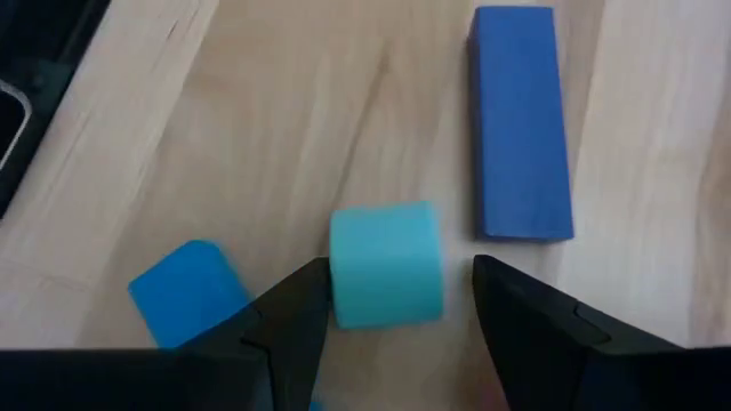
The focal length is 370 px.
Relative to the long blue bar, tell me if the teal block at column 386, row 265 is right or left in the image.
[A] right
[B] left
[B]
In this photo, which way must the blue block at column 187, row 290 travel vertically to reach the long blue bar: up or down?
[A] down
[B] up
[B]
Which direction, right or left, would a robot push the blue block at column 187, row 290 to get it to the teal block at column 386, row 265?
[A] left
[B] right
[B]
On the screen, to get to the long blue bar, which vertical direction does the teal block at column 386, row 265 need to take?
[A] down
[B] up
[B]
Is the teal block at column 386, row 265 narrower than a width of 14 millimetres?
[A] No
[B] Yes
[A]
